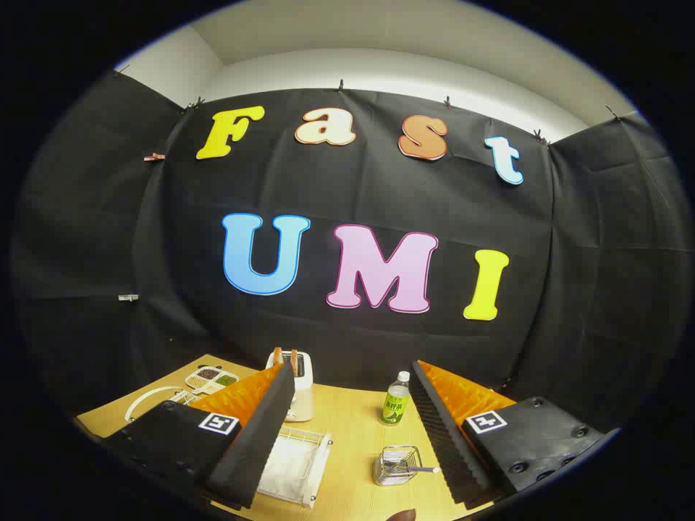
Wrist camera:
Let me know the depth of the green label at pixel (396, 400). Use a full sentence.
The image puts the green label at pixel (396, 400) at a depth of 47.1 cm.
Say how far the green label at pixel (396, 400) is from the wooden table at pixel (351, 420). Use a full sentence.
distance from the green label at pixel (396, 400) to the wooden table at pixel (351, 420) is roughly 16.7 cm
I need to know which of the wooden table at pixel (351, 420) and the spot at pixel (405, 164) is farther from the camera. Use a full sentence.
Given the wooden table at pixel (351, 420) and the spot at pixel (405, 164), the farther one from the lens is the spot at pixel (405, 164).
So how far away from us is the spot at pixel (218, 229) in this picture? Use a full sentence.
The camera is separated from the spot at pixel (218, 229) by 77.4 cm.
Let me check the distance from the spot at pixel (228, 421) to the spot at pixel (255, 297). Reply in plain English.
Straight-line distance, the spot at pixel (228, 421) to the spot at pixel (255, 297): 76.8 cm.
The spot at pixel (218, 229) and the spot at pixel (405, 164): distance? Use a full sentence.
Going straight from the spot at pixel (218, 229) to the spot at pixel (405, 164) covers 72.2 cm.
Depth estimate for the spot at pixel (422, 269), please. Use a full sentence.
From the viewpoint of this photo, the spot at pixel (422, 269) is 75.7 cm away.
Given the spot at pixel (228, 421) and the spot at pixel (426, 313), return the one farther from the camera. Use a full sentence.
Checking the spot at pixel (228, 421) against the spot at pixel (426, 313), the farther from the camera turns out to be the spot at pixel (426, 313).
